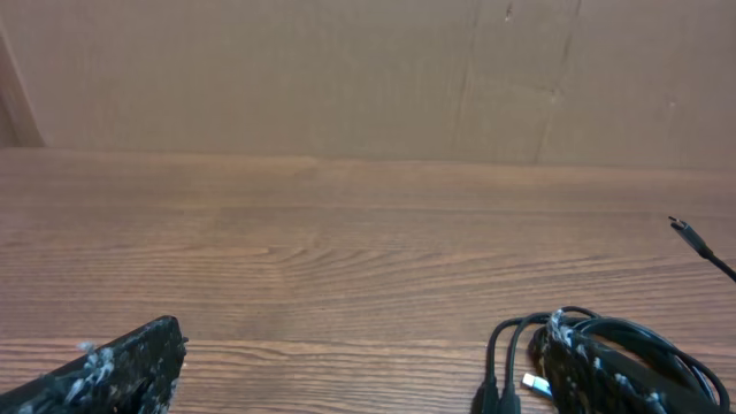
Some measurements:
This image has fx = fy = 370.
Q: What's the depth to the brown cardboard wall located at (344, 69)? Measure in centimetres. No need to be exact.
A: That's 56 cm.
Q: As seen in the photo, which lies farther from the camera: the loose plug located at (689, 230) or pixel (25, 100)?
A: The farther one is pixel (25, 100).
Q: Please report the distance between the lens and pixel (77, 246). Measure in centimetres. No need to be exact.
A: The camera is 39 cm from pixel (77, 246).
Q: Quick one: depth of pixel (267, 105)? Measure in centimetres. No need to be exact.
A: Depth: 58 cm.
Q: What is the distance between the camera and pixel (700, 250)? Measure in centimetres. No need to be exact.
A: Around 43 cm.
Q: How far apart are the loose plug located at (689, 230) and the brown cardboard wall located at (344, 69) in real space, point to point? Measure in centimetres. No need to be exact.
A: About 51 cm apart.
